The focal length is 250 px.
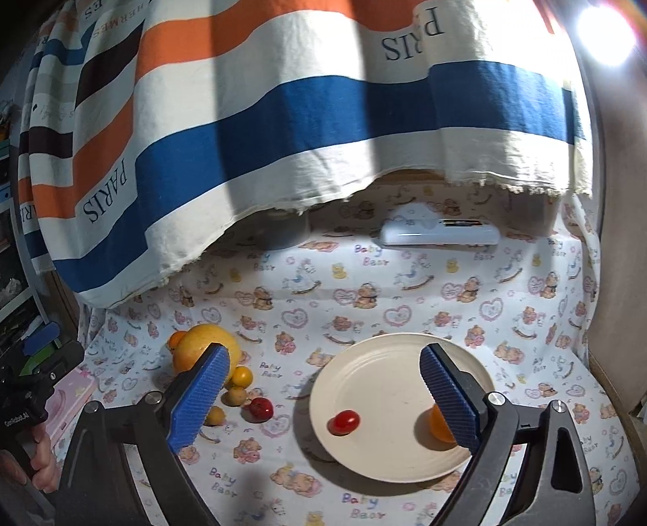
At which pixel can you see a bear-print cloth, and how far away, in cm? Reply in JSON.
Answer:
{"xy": [365, 297], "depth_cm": 29.9}

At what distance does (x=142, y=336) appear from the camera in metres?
0.38

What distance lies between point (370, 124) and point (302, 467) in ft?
1.15

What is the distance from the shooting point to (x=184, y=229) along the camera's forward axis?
0.19 metres

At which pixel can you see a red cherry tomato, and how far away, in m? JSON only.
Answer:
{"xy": [343, 422], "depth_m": 0.204}

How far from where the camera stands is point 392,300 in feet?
0.97

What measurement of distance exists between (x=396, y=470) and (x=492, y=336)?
0.22m

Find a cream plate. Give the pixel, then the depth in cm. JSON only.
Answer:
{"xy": [386, 376], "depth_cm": 26.7}

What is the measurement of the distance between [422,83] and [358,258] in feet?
0.74

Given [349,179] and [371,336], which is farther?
[371,336]

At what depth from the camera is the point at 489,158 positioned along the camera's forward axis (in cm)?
17.1

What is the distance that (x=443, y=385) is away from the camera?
3.14 inches

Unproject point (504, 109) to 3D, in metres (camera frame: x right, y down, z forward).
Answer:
(0.151, -0.132, 0.141)

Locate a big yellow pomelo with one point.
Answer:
[202, 345]

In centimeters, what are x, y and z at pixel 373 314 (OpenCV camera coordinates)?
(6.3, 6.5, 30.8)

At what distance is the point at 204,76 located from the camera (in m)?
0.18

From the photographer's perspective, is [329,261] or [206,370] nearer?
[206,370]

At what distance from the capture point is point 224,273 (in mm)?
315

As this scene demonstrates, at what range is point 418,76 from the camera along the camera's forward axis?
0.713 feet

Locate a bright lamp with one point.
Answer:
(604, 35)

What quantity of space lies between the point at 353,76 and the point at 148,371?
490mm

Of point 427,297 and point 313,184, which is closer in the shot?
point 313,184
